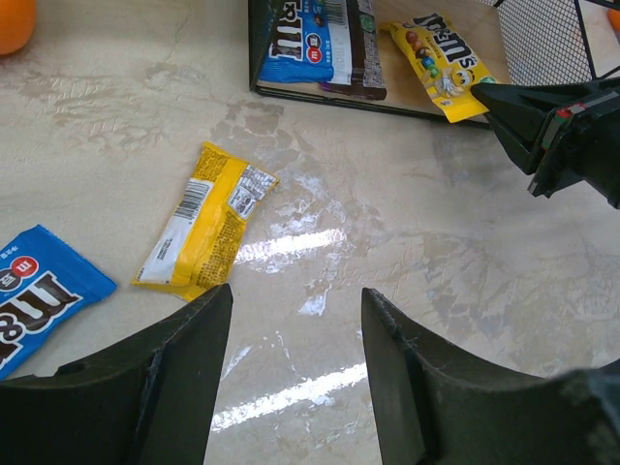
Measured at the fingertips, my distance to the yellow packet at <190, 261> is 125 millimetres.
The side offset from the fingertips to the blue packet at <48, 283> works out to 155 millimetres to the left.
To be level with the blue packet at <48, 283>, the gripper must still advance 51 millimetres.
